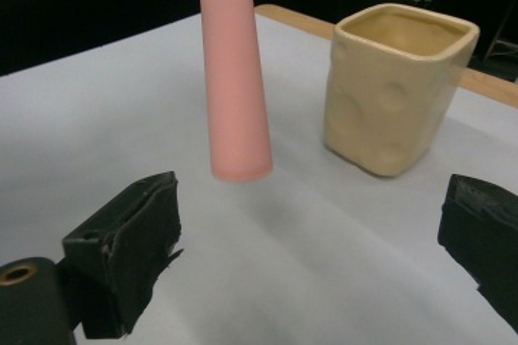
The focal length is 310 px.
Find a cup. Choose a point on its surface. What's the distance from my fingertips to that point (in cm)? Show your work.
Where the fingertips would meet: at (301, 196), depth ~ 11.2 cm
Cup: at (397, 86), depth ~ 20.4 cm
Forward = object depth - fingertip depth = 20.4 - 11.2 = 9.2 cm
Right of the fingertips ~ 7.1 cm
Down from the fingertips ~ -6.5 cm
Distance = sqrt(forward**2 + right**2 + down**2) = sqrt(9.2**2 + 7.1**2 + (-6.5)**2) = 13.3 cm
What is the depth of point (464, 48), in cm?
20.4
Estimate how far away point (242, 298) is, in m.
0.201
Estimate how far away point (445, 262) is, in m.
0.214
